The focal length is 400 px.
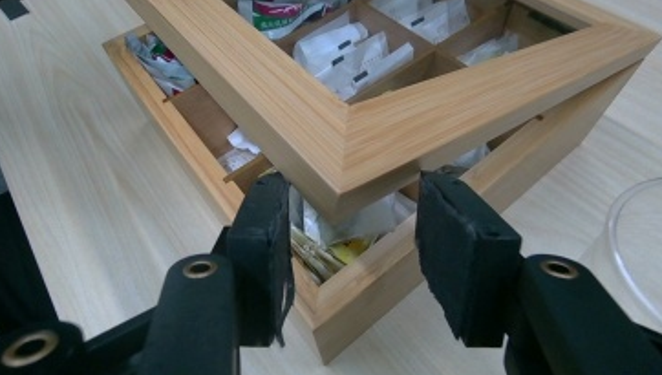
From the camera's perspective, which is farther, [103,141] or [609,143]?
[103,141]

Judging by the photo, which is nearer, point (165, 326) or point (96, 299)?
point (165, 326)

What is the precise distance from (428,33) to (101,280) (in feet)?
0.851

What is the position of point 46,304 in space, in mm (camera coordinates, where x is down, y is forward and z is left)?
(88, 295, 215)

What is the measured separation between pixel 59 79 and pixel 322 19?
10.13 inches

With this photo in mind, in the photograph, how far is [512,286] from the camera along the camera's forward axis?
0.072 metres

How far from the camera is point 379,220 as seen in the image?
0.172 metres

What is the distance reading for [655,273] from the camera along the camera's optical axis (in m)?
0.160

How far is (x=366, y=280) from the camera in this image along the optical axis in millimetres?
157

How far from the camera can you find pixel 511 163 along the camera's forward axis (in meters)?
0.184

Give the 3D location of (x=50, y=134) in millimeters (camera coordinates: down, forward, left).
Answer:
(-43, 309, 225)

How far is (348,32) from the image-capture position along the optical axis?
0.260 metres

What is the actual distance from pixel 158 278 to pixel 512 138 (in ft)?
0.699

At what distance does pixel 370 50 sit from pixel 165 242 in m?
0.179

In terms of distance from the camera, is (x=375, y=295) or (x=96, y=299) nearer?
(x=375, y=295)

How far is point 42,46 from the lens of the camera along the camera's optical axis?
373 millimetres

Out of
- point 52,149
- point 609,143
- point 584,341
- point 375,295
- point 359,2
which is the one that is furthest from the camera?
point 52,149

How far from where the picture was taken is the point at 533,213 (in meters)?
0.253

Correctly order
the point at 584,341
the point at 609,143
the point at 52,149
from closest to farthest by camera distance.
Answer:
the point at 584,341 → the point at 609,143 → the point at 52,149

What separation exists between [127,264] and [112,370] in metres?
0.209

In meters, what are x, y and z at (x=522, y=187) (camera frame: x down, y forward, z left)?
(0.000, 0.237, -0.112)

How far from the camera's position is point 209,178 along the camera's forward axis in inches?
7.34

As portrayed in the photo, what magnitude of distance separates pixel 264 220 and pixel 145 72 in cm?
20.1
